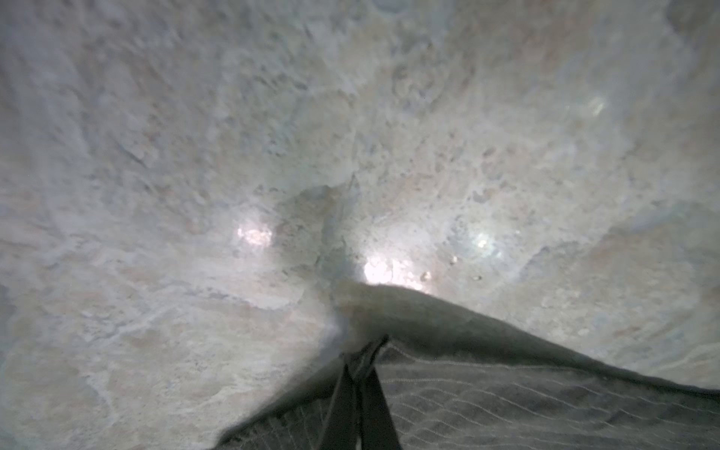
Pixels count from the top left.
Q1. Point x=529, y=231 — depth (inches)? Leave out the unit.
A1. 3.2

Q2. Who's farther from the camera here, point x=148, y=386 or point x=575, y=146?
A2. point x=148, y=386

Q3. Tell me whether point x=612, y=276 is closer to the camera than point x=391, y=149.
A3. no

Q4. Find the distance between point x=306, y=36 and the camera. [inches] Leave out the unit.
A4. 2.0

